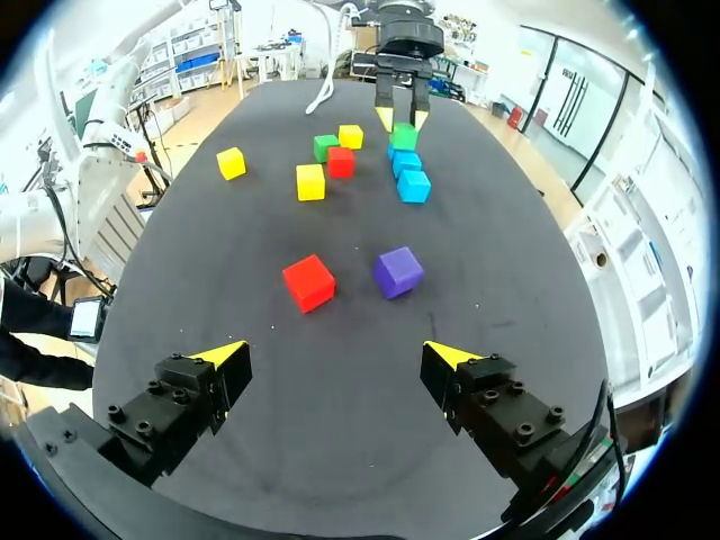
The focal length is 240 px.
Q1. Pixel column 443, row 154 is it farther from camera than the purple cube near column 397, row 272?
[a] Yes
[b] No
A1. [a] Yes

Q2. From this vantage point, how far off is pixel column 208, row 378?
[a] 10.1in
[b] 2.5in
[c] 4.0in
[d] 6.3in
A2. [b] 2.5in

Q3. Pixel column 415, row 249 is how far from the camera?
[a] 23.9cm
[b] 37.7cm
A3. [a] 23.9cm

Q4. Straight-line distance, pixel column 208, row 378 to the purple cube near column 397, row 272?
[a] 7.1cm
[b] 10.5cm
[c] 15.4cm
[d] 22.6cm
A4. [c] 15.4cm

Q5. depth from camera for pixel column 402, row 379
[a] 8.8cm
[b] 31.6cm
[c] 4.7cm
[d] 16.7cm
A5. [d] 16.7cm

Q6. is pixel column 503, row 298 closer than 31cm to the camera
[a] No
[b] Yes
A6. [b] Yes

